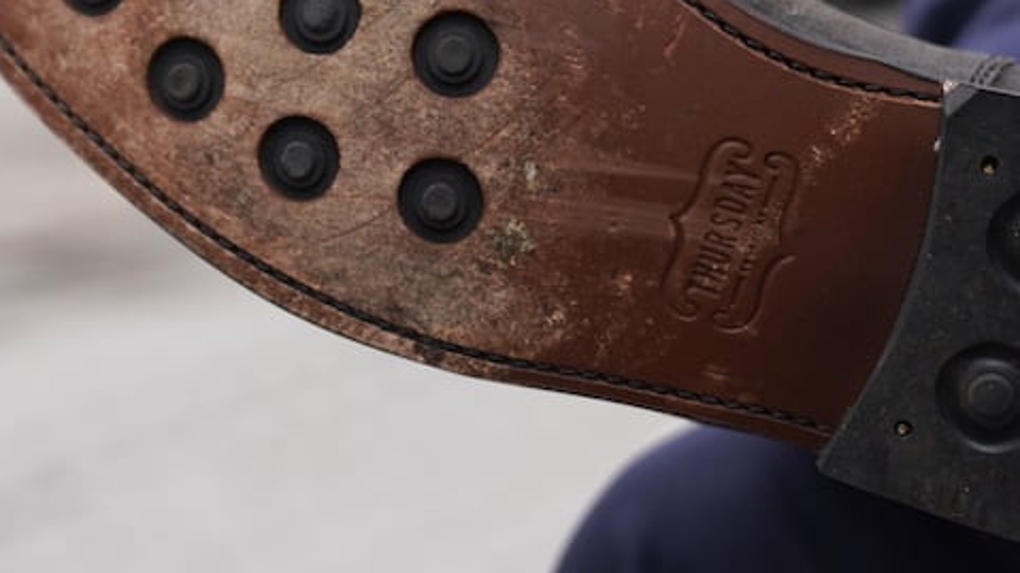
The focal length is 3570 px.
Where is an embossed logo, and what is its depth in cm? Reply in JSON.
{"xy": [731, 235], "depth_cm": 68.8}
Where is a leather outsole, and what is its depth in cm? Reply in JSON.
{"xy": [586, 135], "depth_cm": 69.0}
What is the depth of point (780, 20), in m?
0.695
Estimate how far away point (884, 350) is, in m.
0.678
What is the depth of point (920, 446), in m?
0.673
